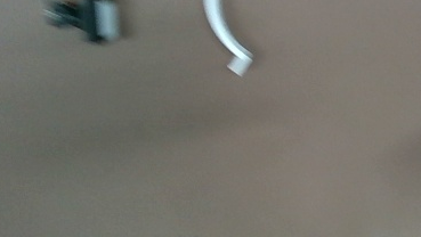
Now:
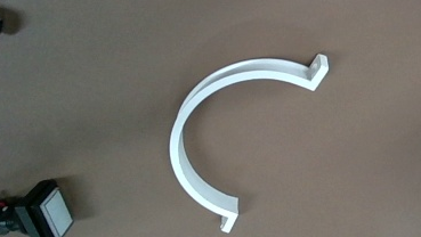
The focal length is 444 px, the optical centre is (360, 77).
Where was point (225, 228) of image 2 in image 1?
[238, 70]
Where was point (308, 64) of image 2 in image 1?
out of view
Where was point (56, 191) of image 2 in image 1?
[113, 4]
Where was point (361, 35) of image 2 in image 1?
out of view
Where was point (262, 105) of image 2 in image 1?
out of view
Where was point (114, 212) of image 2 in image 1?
[150, 38]
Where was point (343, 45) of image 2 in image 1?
out of view
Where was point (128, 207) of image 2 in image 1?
[161, 37]
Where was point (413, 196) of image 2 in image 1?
[395, 88]
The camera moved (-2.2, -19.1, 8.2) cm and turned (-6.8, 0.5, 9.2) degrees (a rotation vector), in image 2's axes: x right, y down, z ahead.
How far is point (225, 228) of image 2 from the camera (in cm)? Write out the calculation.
Same point in image 1: (238, 70)
Lens distortion: small
Corrected for the turn = (238, 70) rotated by (6.8, -0.5, -9.2) degrees = (229, 37)
Disparity in y = 37 - 228 = -191 px
Pixels from centre = 37 - 77 = -40 px
Depth = (focal length * move down - pixels from centre * move ahead) / disparity = (444 * (-19.1) - (-40) * 8.2) / (-191) = (-8480.4 - (-328)) / (-191) = -8152.4 / (-191) = 42.7 cm
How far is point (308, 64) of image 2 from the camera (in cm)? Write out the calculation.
Same point in image 1: out of view, so can't triangulate
Estimated depth ~ 39.3 cm
